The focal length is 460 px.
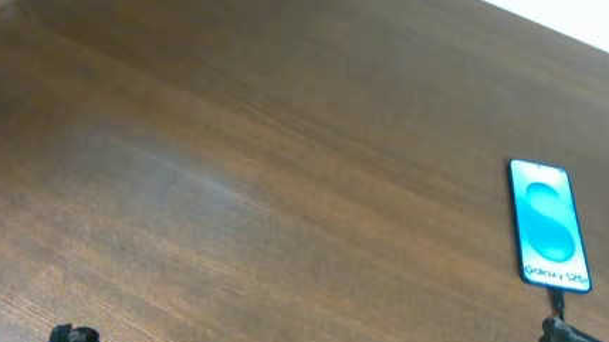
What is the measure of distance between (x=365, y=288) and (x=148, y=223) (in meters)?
0.213

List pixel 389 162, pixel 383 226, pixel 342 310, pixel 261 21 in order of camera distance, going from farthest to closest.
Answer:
pixel 261 21 > pixel 389 162 > pixel 383 226 > pixel 342 310

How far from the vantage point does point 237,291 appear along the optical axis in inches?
16.18

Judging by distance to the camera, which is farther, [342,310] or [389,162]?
[389,162]

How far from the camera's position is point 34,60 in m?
0.529

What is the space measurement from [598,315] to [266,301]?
13.30 inches

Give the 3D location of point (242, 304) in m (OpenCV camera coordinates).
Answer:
(-0.055, 0.118, 0.405)

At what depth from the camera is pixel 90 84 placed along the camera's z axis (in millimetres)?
521

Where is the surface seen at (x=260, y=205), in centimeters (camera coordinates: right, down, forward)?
(-4.3, 3.5, 46.5)

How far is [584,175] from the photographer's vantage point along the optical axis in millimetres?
557

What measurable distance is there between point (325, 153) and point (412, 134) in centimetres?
11.5

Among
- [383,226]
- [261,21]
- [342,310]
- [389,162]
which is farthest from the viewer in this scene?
[261,21]

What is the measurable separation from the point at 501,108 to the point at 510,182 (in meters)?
0.122

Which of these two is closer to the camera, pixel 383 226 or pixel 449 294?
pixel 449 294

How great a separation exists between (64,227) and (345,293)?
262mm

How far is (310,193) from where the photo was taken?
482 mm

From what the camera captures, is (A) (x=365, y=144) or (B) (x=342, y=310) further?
(A) (x=365, y=144)

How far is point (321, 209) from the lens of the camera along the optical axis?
0.472 m

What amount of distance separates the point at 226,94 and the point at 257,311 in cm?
25.8

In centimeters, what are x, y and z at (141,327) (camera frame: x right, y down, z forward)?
(-13.5, 13.0, 38.3)

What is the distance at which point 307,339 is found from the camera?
1.297 ft

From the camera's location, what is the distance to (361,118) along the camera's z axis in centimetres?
55.3

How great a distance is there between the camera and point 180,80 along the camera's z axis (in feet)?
1.787
